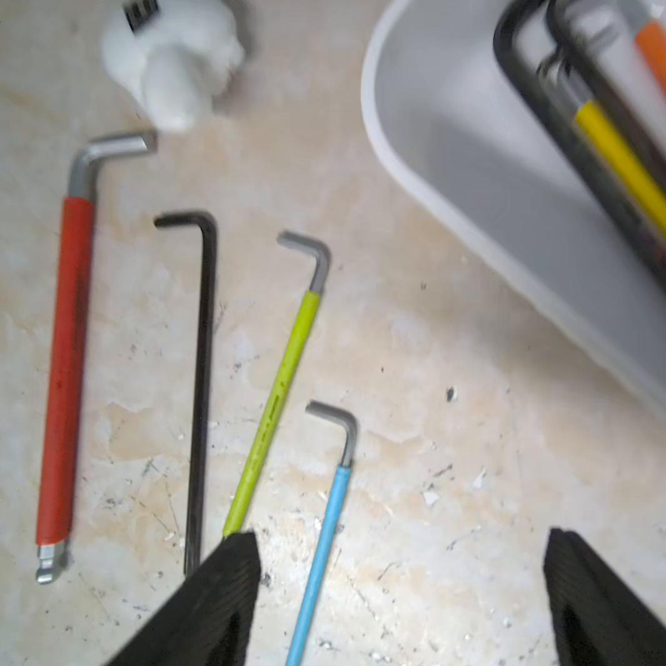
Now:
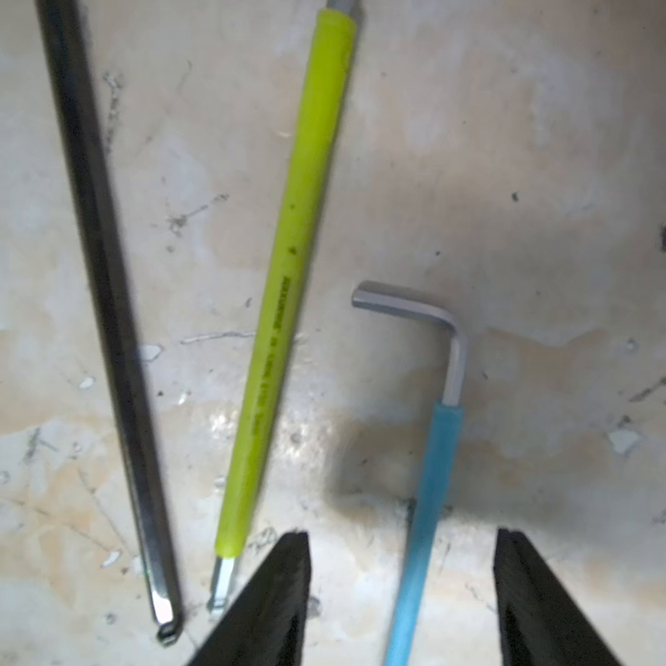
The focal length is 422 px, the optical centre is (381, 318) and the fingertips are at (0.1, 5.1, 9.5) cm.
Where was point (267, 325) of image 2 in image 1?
[266, 416]
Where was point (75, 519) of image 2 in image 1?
[157, 511]
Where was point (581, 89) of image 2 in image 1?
[412, 326]
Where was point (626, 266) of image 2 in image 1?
[431, 406]
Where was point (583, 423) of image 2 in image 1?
[411, 485]
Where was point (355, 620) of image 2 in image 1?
[287, 592]
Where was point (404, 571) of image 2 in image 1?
[314, 562]
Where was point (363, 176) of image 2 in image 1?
[317, 354]
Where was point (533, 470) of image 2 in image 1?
[385, 509]
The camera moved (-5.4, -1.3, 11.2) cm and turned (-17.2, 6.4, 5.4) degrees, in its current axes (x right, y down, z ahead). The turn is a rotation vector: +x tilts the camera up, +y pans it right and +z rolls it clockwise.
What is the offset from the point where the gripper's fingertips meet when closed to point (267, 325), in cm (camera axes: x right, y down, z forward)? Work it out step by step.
In image 1: (266, 416)
Lens distortion: small
Without the rotation = (266, 416) rotated by (17.2, -6.4, -5.4) degrees = (221, 301)
Shift in x = 221 - 267 = -46 px
Pixels from centre = 221 - 381 = -160 px
Depth = (focal length * move right - pixels from centre * move ahead) / shift = (422 * (-5.4) - (-160) * 11.2) / (-46) = (-2278.8 - (-1792)) / (-46) = -486.8 / (-46) = 10.6 cm
Right of the camera = (x - centre x) * depth / focal length = (267 - 381) * 10.6 / 422 = -2.9 cm
Down from the camera = (y - centre y) * depth / focal length = (325 - 318) * 10.6 / 422 = 0.2 cm
Offset = (right, down, depth) - fingertips = (-2.9, 0.2, 10.6) - (0.1, 5.1, 9.5) = (-3.0, -4.9, 1.1) cm
Would the fingertips close on that exact spot? no
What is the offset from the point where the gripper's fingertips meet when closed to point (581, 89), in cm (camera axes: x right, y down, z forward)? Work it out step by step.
In image 1: (412, 326)
Lens distortion: small
Without the rotation = (412, 326) rotated by (17.2, -6.4, -5.4) degrees = (359, 195)
Shift in x = 359 - 581 = -222 px
Pixels from centre = 359 - 381 = -22 px
Depth = (focal length * move right - pixels from centre * move ahead) / shift = (422 * (-5.4) - (-22) * 11.2) / (-222) = (-2278.8 - (-246.4)) / (-222) = -2032.4 / (-222) = 9.2 cm
Right of the camera ≈ 4.3 cm
Down from the camera ≈ -4.6 cm
Offset = (right, down, depth) - fingertips = (4.3, -4.6, 9.2) - (0.1, 5.1, 9.5) = (4.2, -9.7, -0.3) cm
Would the fingertips close on that exact spot? no
